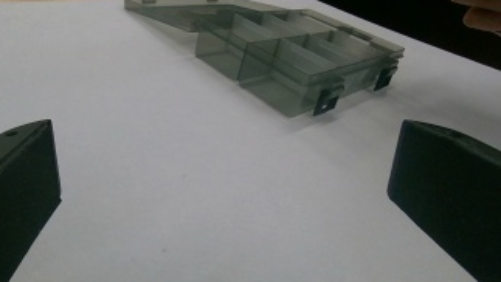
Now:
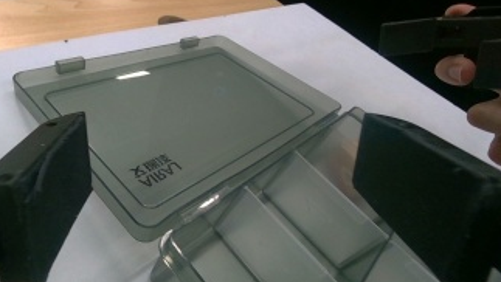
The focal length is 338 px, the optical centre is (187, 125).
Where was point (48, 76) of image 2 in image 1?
[139, 3]
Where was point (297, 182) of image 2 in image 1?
[266, 27]
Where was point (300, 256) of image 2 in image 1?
[259, 31]
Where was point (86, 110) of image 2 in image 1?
[158, 15]
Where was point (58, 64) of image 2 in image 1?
out of view
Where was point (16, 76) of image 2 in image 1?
out of view
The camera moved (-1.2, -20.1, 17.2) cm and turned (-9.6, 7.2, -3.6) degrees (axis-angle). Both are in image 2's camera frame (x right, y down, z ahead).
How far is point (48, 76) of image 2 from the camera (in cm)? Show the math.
Same point in image 1: (139, 3)
Lens distortion: small
Without the rotation = (139, 3) rotated by (9.6, -7.2, 3.6) degrees = (99, -75)
Shift in y = -75 − 76 = -151 px
Pixels from centre = -75 − 125 = -200 px
Depth = (focal length × move down − pixels from centre × move ahead) / shift = (338 × (-20.1) − (-200) × 17.2) / (-151) = (-6793.8 − (-3440)) / (-151) = -3353.8 / (-151) = 22.2 cm
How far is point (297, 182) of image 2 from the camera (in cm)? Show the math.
Same point in image 1: (266, 27)
Lens distortion: small
Without the rotation = (266, 27) rotated by (9.6, -7.2, 3.6) degrees = (234, -31)
Shift in y = -31 − 182 = -213 px
Pixels from centre = -31 − 125 = -156 px
Depth = (focal length × move down − pixels from centre × move ahead) / shift = (338 × (-20.1) − (-156) × 17.2) / (-213) = (-6793.8 − (-2683.2)) / (-213) = -4110.6 / (-213) = 19.3 cm
